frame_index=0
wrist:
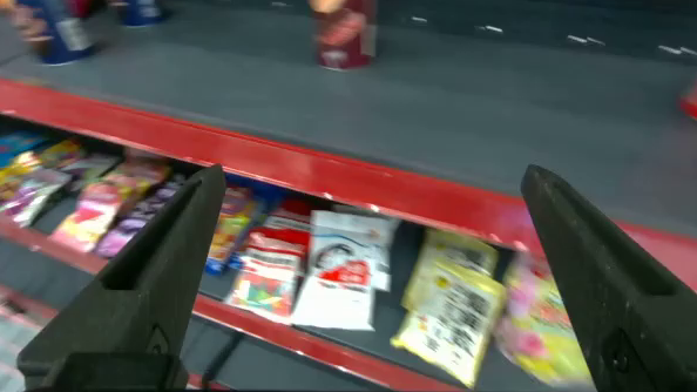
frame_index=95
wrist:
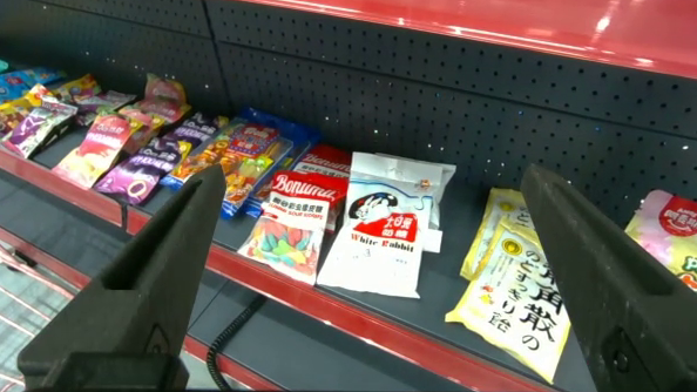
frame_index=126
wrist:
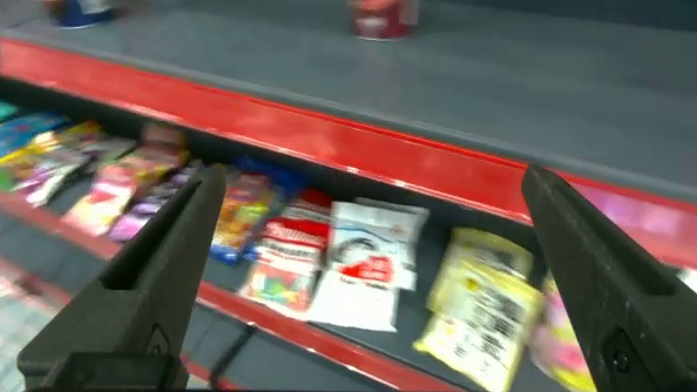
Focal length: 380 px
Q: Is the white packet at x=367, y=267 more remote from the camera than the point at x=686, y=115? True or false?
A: True
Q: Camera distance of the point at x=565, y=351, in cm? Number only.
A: 52.3
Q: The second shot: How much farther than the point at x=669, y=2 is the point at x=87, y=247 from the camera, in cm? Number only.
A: 90.4
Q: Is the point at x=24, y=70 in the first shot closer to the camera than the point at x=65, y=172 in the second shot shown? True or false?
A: True
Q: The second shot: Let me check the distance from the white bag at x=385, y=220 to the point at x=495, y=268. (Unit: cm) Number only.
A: 16.0
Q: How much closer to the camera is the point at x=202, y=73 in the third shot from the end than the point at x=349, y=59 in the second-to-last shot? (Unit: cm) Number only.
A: 14.8
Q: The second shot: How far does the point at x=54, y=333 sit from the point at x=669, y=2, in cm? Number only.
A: 24.2
